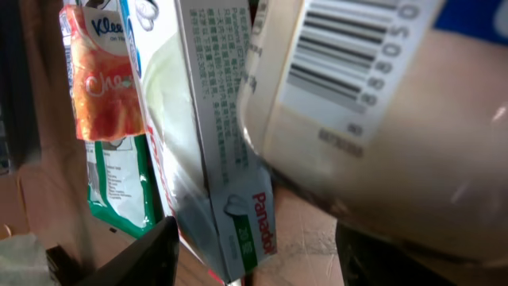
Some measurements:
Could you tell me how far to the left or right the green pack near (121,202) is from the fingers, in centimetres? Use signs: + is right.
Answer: -11.3
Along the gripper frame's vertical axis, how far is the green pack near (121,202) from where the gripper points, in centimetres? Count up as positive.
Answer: -6.8
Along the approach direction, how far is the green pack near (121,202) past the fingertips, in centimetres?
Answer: 10.7
